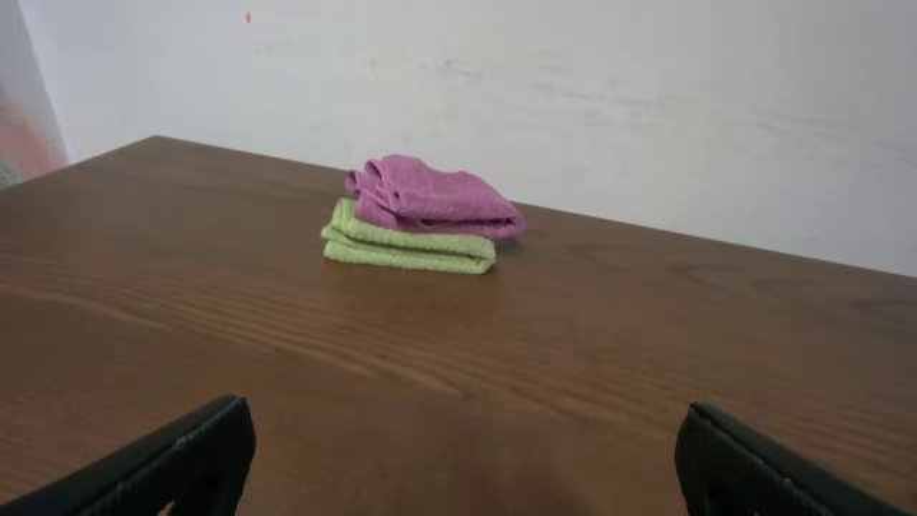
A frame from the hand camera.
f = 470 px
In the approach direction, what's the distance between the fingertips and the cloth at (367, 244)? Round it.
33 centimetres.
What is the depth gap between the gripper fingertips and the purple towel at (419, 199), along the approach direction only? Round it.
33 centimetres.
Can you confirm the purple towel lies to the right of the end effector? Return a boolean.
False
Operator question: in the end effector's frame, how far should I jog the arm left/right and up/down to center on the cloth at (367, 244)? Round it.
9 centimetres to the left and 11 centimetres down.
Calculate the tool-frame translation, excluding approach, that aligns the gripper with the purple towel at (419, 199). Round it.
4 centimetres to the left and 7 centimetres down.
